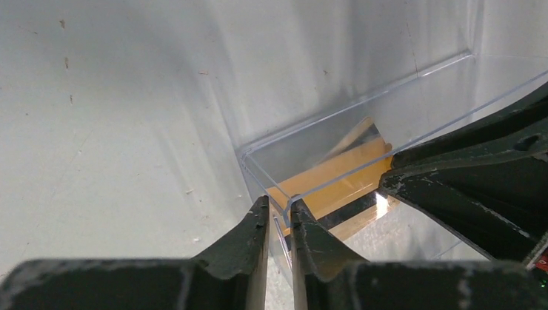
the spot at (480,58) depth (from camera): 23.8 centimetres
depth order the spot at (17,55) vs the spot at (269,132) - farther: the spot at (269,132)
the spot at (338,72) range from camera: 19.0 centimetres
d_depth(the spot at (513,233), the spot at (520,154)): 2.0 centimetres
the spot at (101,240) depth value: 16.7 centimetres
